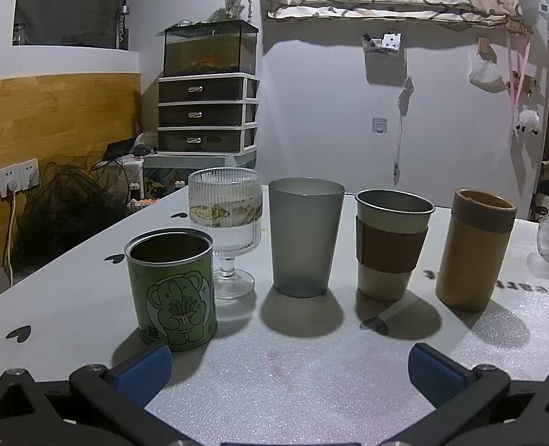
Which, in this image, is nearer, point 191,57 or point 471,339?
point 471,339

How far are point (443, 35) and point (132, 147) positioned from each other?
1.270 meters

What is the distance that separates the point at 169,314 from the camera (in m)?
0.267

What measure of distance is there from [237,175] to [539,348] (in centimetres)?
35.7

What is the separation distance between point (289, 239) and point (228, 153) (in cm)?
90.1

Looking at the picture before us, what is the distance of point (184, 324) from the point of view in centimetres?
27.4

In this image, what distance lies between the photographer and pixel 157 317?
0.268 m

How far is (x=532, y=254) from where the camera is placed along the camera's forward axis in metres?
0.492

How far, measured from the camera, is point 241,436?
7.89 inches

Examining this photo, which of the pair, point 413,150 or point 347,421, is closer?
point 347,421

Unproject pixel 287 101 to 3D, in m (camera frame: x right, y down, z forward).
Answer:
(0.046, -0.465, 1.316)

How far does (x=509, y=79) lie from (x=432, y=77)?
0.301 m

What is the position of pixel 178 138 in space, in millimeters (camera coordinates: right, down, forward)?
(-342, -305, 1235)

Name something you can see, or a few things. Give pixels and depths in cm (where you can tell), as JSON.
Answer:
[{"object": "white table", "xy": [300, 373], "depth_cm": 26.0}, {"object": "sleeved metal cup", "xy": [392, 243], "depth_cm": 33.3}, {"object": "green tin cup", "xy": [173, 291], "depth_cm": 26.2}, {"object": "ribbed glass goblet", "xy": [227, 229]}, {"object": "grey tumbler", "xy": [304, 236], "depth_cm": 34.5}, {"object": "brown cup", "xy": [476, 248], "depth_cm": 31.8}]

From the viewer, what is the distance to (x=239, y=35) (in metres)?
1.113

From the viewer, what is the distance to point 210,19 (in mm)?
1272

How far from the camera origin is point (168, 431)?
0.063 meters

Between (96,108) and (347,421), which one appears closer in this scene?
(347,421)
